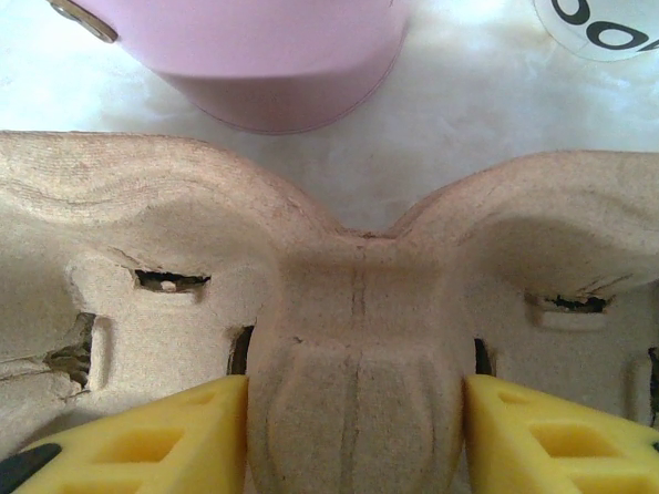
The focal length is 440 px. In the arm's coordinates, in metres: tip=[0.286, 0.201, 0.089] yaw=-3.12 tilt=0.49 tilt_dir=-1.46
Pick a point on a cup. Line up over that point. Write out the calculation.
Cup: pixel (616, 11)
Spot straight below the gripper: (357, 397)
Error right in the picture ≈ 0.082 m
Error up in the picture ≈ 0.108 m
Picture right, in the arm's axes = (cos(yaw), sin(yaw)) = (cos(-3.12), sin(-3.12)) = (-1.000, -0.022)
Picture up, in the arm's axes = (-sin(yaw), cos(yaw)) = (0.022, -1.000)
Move = error right * picture right + error up * picture up = 0.082 * (-1.000, -0.022) + 0.108 * (0.022, -1.000) = (-0.080, -0.110) m
Goal = tip + move = (0.286, 0.201) + (-0.080, -0.110) = (0.206, 0.091) m
Distance to move = sqrt((-0.080)^2 + (-0.110)^2) = 0.136 m
Lined up already (within 0.02 m)? 0.136 >= 0.02, so no
